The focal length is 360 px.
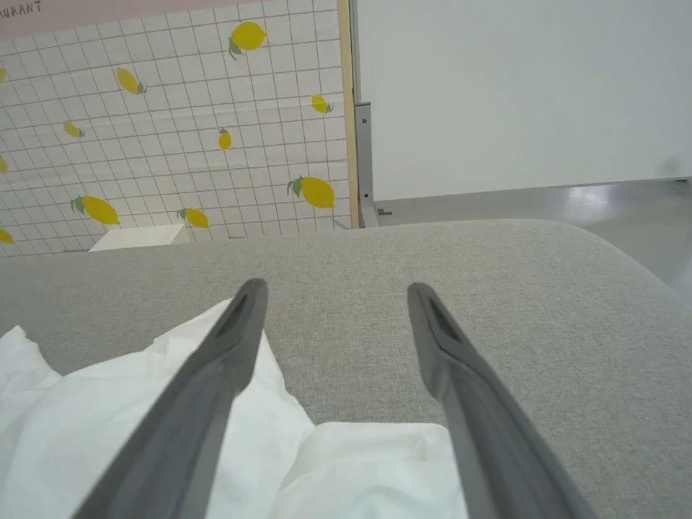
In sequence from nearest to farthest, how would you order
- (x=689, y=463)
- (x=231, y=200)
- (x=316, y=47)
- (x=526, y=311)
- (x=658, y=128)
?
1. (x=689, y=463)
2. (x=526, y=311)
3. (x=316, y=47)
4. (x=231, y=200)
5. (x=658, y=128)

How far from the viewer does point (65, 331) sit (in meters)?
0.291

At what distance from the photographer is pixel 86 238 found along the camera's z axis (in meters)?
0.965

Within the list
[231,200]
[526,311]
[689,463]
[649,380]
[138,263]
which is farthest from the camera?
[231,200]

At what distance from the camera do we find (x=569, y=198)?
1.215m

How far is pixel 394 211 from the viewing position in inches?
45.11

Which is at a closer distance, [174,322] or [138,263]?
[174,322]

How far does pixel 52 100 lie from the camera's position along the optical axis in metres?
0.752

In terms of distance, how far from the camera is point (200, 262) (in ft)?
1.272

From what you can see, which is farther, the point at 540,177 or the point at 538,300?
the point at 540,177

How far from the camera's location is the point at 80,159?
0.834 m

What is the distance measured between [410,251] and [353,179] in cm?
53.4

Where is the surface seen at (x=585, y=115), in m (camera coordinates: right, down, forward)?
(0.660, -0.397, 1.000)

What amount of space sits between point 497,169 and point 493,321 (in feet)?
2.982

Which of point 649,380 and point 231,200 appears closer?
point 649,380

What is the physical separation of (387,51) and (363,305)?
2.678ft

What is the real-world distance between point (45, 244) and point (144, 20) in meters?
0.713

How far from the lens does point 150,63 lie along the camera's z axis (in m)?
0.723

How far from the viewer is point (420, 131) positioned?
3.315 ft

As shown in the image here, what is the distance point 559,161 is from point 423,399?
1088 mm

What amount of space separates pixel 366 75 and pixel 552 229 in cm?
68.8

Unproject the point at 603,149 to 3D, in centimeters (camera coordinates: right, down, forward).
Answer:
(74.8, -32.0, 105.6)

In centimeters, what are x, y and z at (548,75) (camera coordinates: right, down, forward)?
(52.7, -48.0, 93.8)
